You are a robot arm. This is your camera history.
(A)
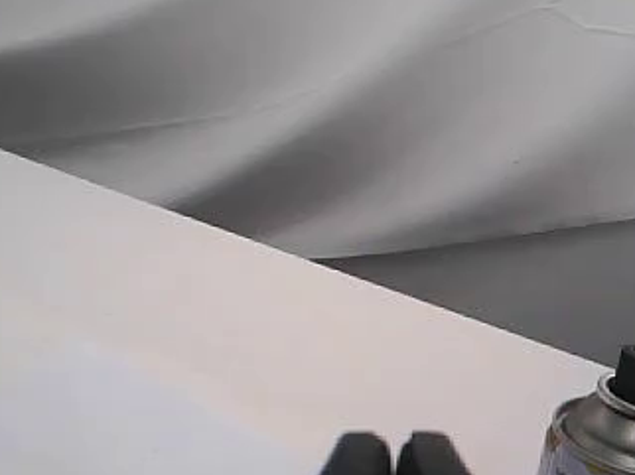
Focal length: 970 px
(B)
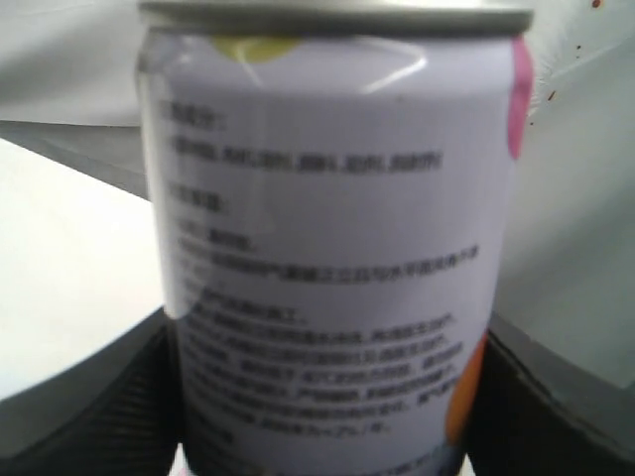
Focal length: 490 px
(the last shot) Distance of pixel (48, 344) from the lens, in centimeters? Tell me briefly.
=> Approximately 45.9 centimeters.
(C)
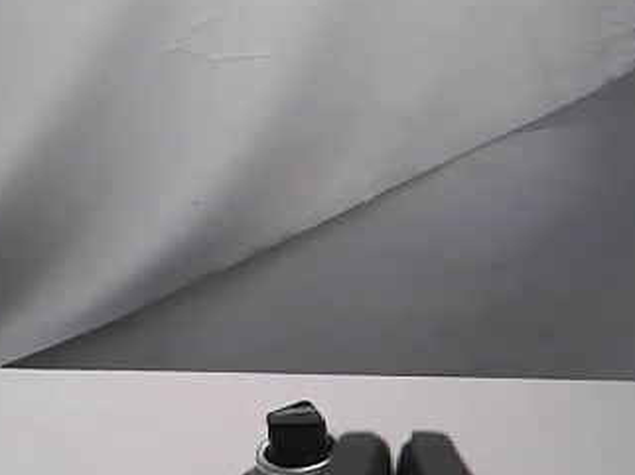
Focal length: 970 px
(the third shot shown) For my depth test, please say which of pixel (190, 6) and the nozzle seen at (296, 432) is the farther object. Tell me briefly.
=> The farther one is pixel (190, 6).
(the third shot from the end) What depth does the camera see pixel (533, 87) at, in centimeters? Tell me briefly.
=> Looks like 102.6 centimeters.
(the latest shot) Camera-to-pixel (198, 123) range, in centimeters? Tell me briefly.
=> 104.1 centimeters from the camera.
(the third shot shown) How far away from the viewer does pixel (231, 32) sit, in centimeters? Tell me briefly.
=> About 100.3 centimeters.
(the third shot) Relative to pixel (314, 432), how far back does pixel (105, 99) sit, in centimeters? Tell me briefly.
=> 68.6 centimeters behind.
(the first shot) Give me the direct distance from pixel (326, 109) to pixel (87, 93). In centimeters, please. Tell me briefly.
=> They're about 36.2 centimeters apart.
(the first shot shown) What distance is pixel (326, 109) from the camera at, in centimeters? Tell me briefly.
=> About 116.2 centimeters.
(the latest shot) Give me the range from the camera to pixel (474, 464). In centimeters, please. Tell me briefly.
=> The depth is 64.1 centimeters.
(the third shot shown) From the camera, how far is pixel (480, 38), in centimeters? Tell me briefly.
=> Roughly 96.1 centimeters.
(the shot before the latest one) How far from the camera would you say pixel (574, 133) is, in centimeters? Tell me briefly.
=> It's roughly 83.0 centimeters from the lens.
